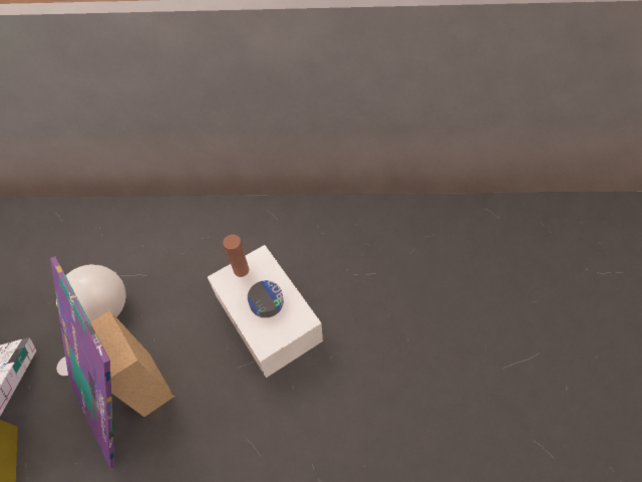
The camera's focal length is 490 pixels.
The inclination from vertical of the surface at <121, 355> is 90 degrees.
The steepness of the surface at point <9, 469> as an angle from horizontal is 90 degrees.
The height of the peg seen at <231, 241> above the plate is 0.055 m.
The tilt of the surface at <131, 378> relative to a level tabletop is 90 degrees.
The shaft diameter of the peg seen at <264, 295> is 0.035 m.
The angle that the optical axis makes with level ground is 57 degrees.
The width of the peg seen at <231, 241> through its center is 0.017 m.
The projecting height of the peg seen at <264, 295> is 0.014 m.
